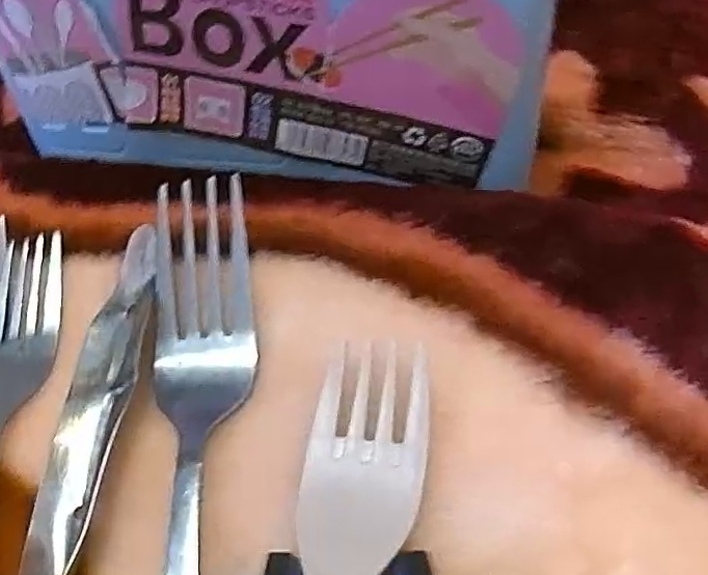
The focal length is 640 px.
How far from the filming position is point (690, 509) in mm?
118

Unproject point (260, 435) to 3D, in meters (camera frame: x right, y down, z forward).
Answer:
(-0.021, 0.033, 0.138)

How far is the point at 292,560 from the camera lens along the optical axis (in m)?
0.111

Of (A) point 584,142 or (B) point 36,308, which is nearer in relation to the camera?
(B) point 36,308

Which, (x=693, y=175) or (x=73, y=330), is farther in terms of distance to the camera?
(x=693, y=175)

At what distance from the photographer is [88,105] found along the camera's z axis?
19.7 centimetres

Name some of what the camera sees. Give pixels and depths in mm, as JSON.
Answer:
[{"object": "metal knife", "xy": [101, 378], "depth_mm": 147}, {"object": "fleecy blanket", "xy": [703, 523], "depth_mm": 116}, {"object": "taller metal fork", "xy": [201, 315], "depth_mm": 157}, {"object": "light-blue plastic utensil box", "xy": [443, 128], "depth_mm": 176}, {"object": "white plastic fork", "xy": [360, 461], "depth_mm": 131}]

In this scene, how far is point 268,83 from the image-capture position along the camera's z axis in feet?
0.571

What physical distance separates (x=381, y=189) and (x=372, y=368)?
6.3 centimetres

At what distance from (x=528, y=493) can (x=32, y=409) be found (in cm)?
12.3

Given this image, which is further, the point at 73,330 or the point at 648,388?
the point at 73,330

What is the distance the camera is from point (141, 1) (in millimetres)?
160

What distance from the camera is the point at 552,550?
116mm

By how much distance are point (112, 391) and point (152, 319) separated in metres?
0.024

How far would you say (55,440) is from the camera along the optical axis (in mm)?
138

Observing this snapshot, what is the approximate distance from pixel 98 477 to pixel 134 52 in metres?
0.122

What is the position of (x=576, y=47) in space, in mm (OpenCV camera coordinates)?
(92, -104, 244)

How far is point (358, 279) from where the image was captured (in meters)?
0.165
